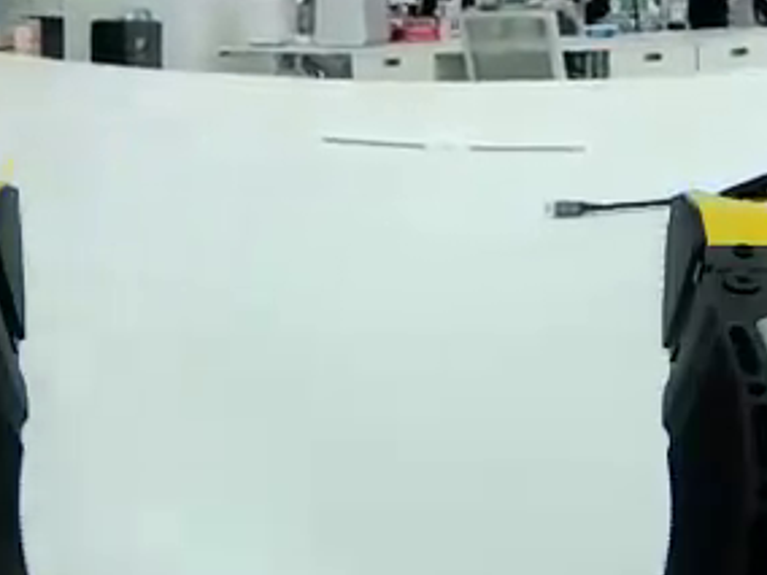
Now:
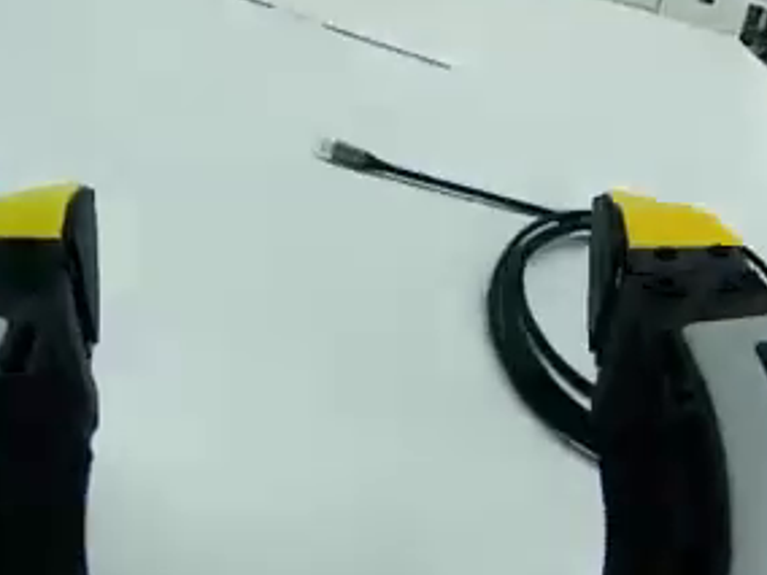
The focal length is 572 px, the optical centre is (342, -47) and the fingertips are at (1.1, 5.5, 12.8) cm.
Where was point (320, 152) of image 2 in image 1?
[546, 212]
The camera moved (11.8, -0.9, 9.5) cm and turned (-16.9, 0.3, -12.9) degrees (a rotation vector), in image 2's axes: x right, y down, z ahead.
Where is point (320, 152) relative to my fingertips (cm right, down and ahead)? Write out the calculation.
In image 1: (546, 212)
Lens distortion: too large to triangulate
Depth by eye: about 29.5 cm
Right of the camera: about -1.2 cm
Down from the camera: about 10.8 cm
Offset = (right, down, depth) - fingertips = (-1.2, 10.8, 29.5) - (1.1, 5.5, 12.8) = (-2.3, 5.3, 16.7) cm
Would the fingertips close on that exact spot? no
